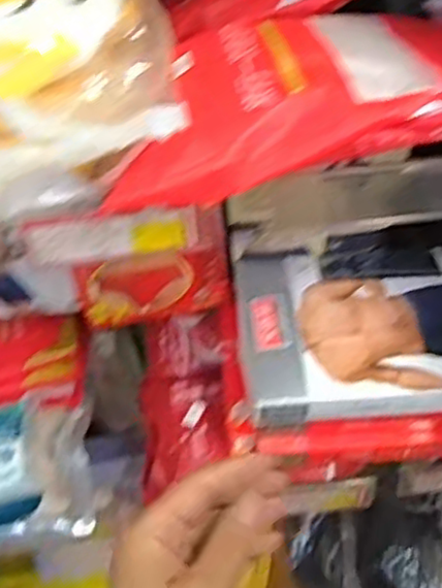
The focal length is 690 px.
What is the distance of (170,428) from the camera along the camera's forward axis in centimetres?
63.4

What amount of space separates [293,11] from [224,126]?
0.475 ft

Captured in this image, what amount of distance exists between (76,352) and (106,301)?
0.086m

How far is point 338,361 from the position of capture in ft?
1.751

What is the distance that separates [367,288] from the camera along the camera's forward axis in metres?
0.577

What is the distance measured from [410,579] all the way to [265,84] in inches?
29.94

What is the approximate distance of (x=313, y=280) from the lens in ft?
1.900

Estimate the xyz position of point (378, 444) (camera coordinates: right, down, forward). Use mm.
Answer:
(129, 119, 590)

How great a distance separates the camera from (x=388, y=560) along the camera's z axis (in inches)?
36.60

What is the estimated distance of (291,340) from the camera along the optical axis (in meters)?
0.544

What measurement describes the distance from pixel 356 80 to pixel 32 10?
0.190 metres

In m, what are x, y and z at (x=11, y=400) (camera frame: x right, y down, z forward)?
(-0.197, 0.096, 0.664)

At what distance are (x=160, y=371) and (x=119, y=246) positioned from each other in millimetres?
307

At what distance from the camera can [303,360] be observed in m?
0.536

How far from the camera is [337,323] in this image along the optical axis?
558 mm

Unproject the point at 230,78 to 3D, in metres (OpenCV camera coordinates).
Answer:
(0.005, -0.121, 0.370)

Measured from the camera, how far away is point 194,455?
0.613 meters

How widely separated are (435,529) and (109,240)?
0.721m
